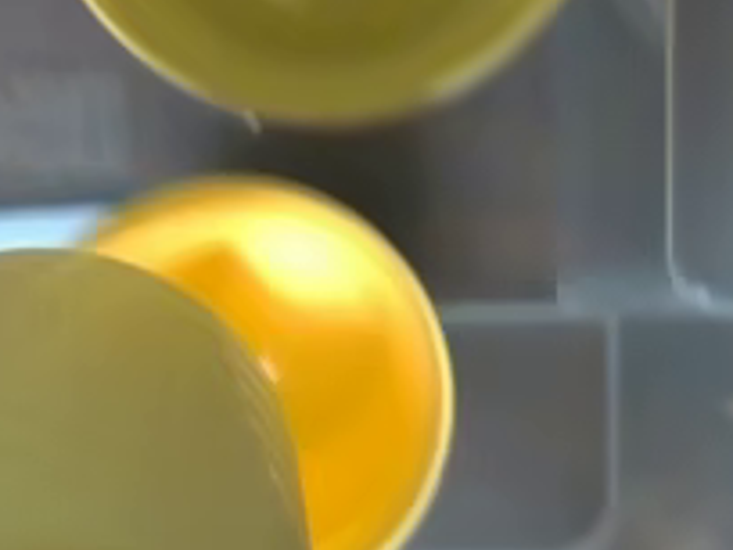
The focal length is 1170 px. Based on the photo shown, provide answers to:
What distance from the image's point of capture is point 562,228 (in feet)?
1.01

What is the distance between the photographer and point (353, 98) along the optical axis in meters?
0.25

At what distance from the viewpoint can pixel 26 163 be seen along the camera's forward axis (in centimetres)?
30.6

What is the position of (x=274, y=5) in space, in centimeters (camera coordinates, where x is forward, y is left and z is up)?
(29.0, 2.3, 6.6)

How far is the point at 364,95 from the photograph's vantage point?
0.25 meters

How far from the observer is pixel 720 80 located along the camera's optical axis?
0.22 meters

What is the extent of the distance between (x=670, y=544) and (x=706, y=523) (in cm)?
1.1

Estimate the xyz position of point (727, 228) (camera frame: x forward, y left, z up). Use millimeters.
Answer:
(217, -66, 8)

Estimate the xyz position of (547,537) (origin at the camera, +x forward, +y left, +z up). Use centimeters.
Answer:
(31.3, -4.9, -7.1)

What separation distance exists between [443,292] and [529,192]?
34 millimetres

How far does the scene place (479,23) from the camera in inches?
10.15

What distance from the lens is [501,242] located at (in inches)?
12.17

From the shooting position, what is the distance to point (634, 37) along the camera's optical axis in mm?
307

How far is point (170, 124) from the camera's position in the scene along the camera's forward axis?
12.02 inches
